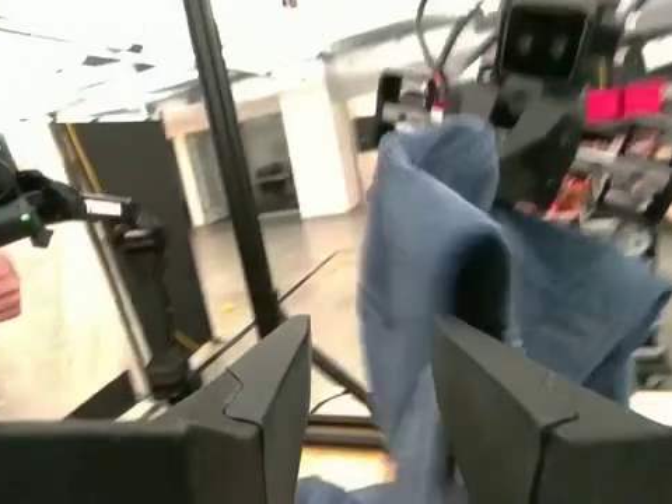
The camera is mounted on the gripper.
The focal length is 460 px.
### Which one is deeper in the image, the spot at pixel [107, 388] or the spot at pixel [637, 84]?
the spot at pixel [107, 388]

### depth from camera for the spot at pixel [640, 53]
4.35 meters

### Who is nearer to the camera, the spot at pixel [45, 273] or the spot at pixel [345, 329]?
the spot at pixel [45, 273]

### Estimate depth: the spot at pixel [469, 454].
0.08 meters

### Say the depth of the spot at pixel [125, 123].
2.86 meters

